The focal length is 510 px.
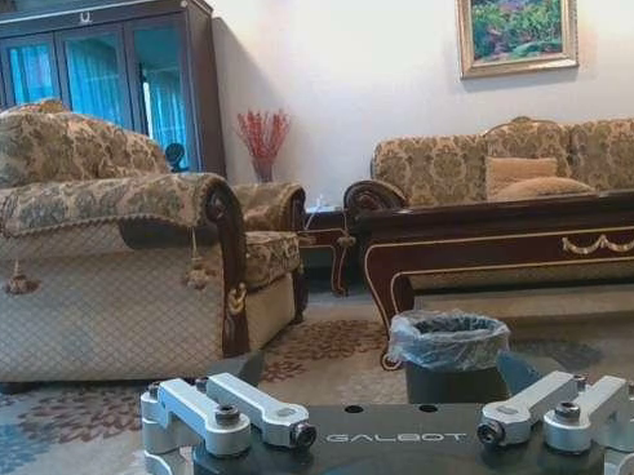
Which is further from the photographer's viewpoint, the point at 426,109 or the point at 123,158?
the point at 426,109

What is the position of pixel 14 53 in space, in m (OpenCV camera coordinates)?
(-2.233, -1.366, 3.945)

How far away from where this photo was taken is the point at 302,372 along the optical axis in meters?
1.744

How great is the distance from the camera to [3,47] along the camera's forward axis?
3953 millimetres

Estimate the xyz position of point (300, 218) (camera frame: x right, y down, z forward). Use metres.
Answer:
(-0.076, -0.092, 2.531)

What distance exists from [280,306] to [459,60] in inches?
95.83

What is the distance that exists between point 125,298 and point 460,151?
96.30 inches

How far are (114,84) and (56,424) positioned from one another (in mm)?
2892

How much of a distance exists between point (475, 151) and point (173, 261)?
2.399 m

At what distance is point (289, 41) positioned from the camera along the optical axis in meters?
3.871

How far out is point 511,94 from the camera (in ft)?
11.647

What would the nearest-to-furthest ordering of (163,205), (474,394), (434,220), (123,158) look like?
(474,394) → (163,205) → (434,220) → (123,158)

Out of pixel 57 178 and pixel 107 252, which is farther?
pixel 57 178

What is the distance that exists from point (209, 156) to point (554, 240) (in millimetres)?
2763

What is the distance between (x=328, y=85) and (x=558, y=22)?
1682 mm

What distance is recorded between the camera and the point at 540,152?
10.668 feet

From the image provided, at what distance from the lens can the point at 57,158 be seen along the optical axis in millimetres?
1807

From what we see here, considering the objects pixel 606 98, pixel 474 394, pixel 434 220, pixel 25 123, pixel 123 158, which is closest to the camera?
pixel 474 394

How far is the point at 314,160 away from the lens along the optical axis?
3878 millimetres

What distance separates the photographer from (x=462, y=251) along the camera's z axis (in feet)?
5.179

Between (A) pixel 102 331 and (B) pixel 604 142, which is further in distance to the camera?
(B) pixel 604 142

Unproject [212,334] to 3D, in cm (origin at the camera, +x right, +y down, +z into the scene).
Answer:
(-31.8, 30.1, 159.3)

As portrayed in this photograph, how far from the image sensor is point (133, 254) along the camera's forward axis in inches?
63.90
